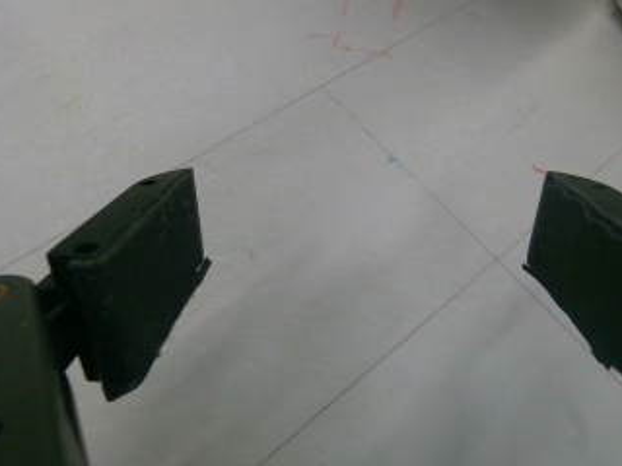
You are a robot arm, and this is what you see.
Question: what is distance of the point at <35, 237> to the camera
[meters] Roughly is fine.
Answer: 0.14 metres.

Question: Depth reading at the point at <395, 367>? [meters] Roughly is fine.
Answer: 0.12 metres.

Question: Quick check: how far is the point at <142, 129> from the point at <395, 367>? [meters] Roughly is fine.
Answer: 0.12 metres.

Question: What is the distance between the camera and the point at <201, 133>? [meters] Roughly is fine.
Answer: 0.16 metres.

